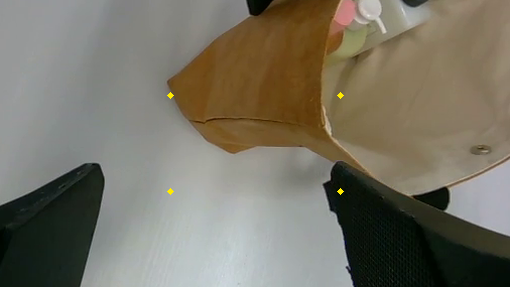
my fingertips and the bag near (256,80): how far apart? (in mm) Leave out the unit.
197
